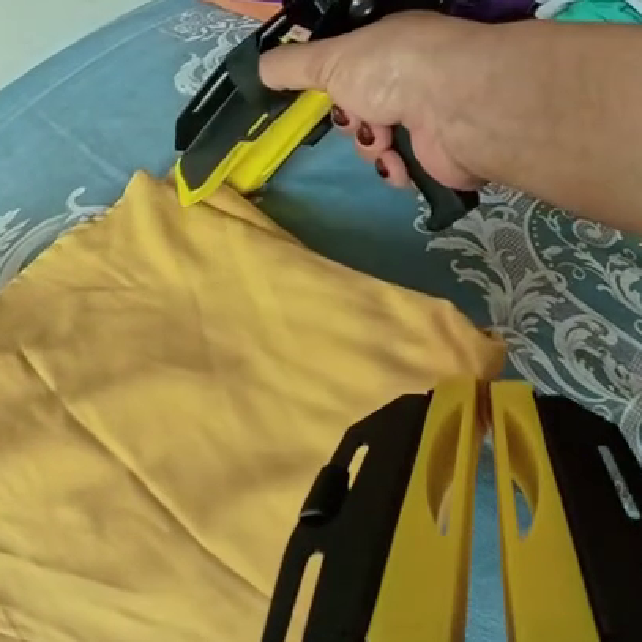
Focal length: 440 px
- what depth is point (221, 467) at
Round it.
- About 23 centimetres.
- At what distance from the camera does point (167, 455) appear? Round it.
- Roughly 24 centimetres.
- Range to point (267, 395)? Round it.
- It's roughly 25 centimetres from the lens.
